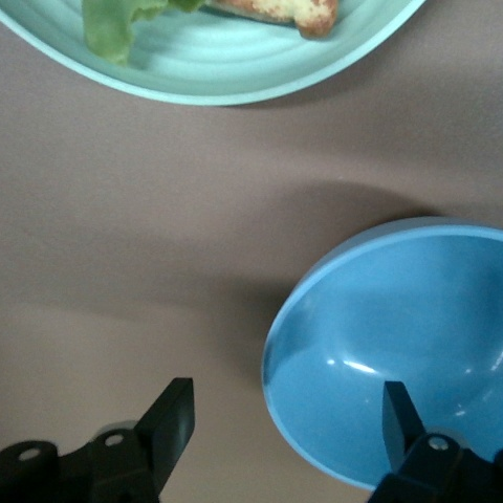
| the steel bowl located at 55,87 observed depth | not in view |
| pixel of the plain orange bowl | plain orange bowl not found |
